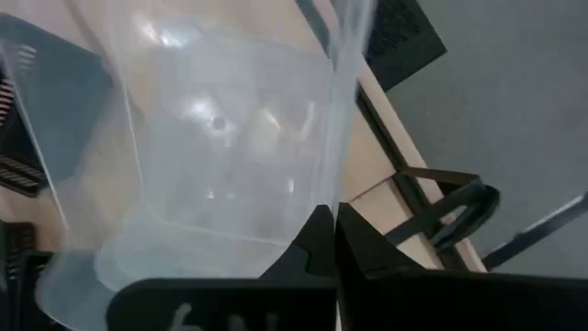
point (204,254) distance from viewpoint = 11.9 inches
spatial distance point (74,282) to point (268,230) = 8.9 inches
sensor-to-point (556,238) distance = 49.0 inches
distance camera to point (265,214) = 11.5 inches
